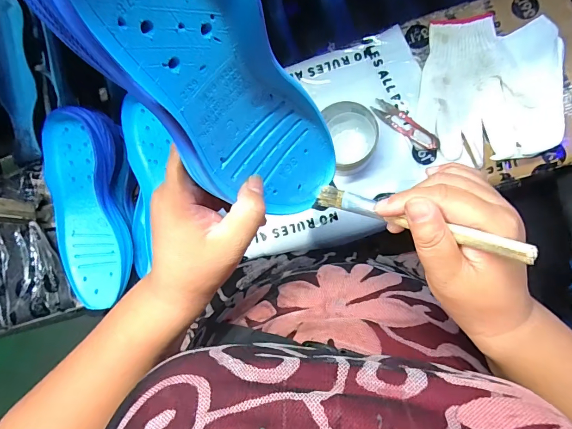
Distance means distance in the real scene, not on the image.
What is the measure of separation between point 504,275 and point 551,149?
33.8 centimetres

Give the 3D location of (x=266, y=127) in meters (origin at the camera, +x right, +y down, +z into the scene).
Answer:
(-0.013, -0.060, 0.250)

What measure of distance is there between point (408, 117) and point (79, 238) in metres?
0.467

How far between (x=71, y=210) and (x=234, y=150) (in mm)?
343

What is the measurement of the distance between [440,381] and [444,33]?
0.445 metres

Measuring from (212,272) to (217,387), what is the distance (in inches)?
3.03

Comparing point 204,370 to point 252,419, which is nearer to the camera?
point 252,419

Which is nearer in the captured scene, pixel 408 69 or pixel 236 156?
pixel 236 156

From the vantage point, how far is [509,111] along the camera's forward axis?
0.465 metres

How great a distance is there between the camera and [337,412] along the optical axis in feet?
0.615

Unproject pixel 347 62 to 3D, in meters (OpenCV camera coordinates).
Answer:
(0.086, -0.212, 0.510)

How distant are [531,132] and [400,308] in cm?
30.9

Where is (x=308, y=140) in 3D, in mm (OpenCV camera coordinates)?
(18, -57, 281)

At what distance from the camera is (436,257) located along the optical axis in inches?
8.80

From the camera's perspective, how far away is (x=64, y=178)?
1.526ft

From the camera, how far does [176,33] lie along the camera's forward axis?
169mm

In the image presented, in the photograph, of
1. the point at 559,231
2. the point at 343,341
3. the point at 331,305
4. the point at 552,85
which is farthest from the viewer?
the point at 559,231

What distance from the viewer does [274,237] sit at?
1.652 feet

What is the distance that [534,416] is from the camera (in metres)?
0.201

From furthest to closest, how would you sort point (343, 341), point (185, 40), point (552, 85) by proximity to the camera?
point (552, 85)
point (343, 341)
point (185, 40)

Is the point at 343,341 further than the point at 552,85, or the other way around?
the point at 552,85

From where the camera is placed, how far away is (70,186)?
0.468 m

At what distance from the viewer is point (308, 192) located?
307mm
